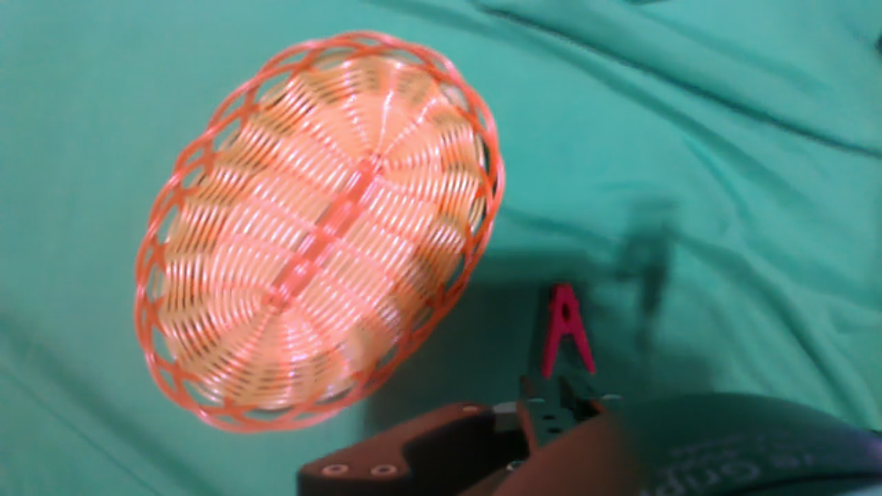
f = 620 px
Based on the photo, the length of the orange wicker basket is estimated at 0.21 m.
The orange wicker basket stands 0.04 m high.
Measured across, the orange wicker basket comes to 0.15 m.
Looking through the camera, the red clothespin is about 0.35 m away.
